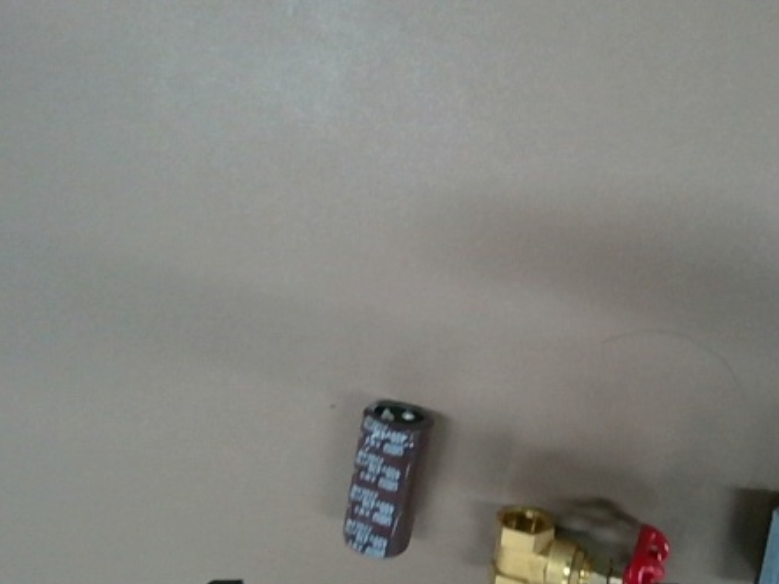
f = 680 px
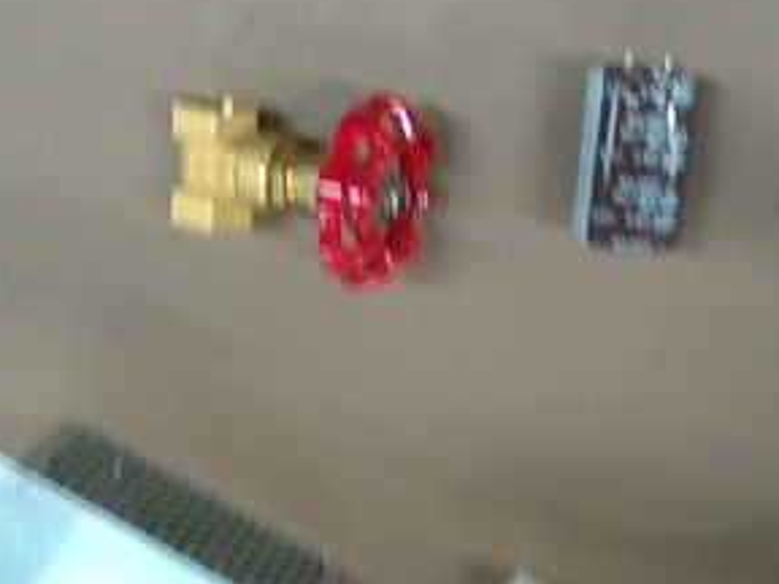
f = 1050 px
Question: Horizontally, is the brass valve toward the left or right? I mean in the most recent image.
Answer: left

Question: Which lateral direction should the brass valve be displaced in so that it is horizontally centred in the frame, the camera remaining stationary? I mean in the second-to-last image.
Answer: left

